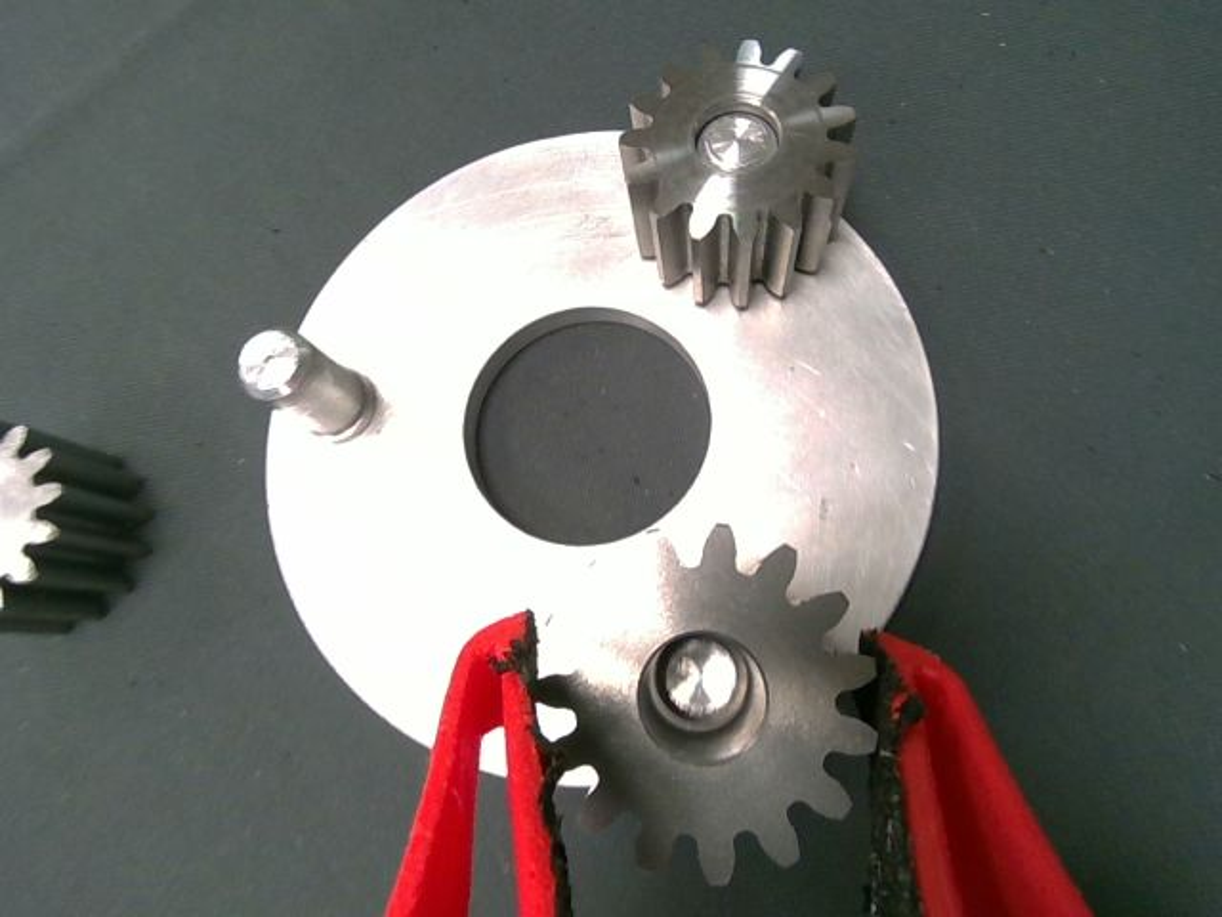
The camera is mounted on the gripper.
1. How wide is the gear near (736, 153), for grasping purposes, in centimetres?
About 3.8 cm.
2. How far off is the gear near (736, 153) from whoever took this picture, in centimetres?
About 12.6 cm.
